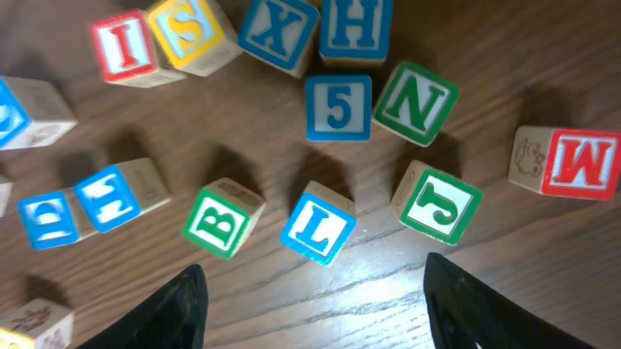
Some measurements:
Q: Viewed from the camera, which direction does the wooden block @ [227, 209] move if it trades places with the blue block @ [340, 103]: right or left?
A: right
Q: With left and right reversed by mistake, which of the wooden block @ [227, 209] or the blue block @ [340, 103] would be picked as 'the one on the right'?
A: the wooden block
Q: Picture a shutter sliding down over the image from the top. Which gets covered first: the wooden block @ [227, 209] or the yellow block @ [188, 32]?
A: the yellow block
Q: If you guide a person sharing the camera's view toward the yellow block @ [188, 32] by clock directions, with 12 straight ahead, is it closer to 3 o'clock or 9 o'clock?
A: 9 o'clock
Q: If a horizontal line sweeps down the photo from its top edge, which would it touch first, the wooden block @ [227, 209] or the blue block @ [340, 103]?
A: the blue block
